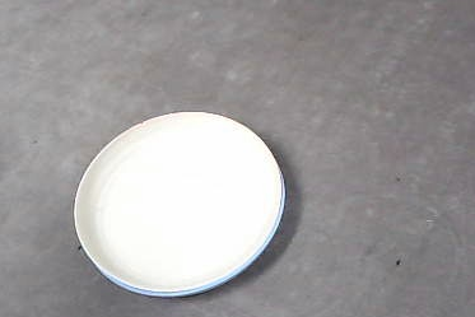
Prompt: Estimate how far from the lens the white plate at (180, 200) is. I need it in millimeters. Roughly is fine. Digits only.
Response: 559

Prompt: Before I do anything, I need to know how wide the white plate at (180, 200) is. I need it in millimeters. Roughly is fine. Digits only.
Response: 197

